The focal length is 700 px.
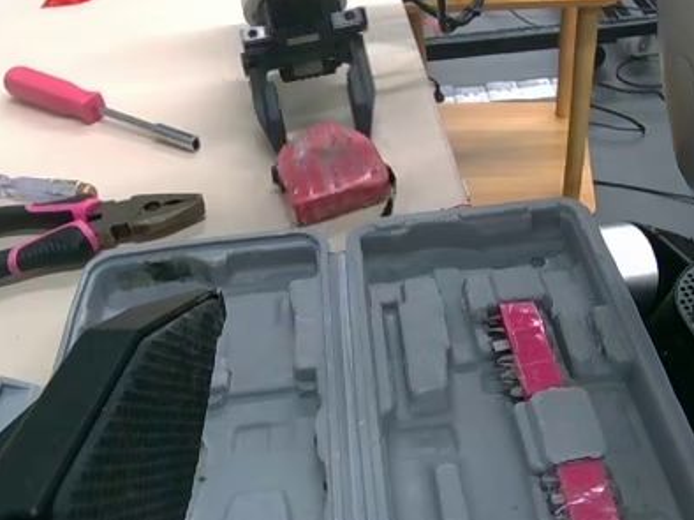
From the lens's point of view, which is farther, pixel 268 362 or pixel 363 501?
pixel 268 362

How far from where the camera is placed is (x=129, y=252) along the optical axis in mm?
346

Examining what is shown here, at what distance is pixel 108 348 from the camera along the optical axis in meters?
0.076

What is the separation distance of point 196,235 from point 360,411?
0.159 m

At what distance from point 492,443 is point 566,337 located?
57 mm

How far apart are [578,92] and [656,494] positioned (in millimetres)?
859

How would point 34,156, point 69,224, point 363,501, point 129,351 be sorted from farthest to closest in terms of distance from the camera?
point 34,156, point 69,224, point 363,501, point 129,351

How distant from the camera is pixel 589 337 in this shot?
283mm

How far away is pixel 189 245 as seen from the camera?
1.129 feet

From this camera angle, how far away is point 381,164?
38.0cm

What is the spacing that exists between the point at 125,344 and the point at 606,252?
277 millimetres

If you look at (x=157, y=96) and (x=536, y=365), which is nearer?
(x=536, y=365)

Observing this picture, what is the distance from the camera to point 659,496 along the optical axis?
0.233 meters

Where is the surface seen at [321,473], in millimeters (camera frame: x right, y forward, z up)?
(-9, 256, -78)

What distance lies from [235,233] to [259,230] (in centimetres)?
1.3

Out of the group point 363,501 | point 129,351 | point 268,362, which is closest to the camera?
point 129,351

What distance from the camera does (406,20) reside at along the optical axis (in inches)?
20.90

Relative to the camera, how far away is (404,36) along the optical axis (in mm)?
511

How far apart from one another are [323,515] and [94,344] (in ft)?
0.609

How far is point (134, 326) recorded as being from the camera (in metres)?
0.080

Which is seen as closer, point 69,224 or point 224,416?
point 224,416

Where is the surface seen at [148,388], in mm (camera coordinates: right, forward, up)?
(-21, 76, -14)

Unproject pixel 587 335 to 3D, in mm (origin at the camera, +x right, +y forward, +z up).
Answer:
(100, 283, -31)
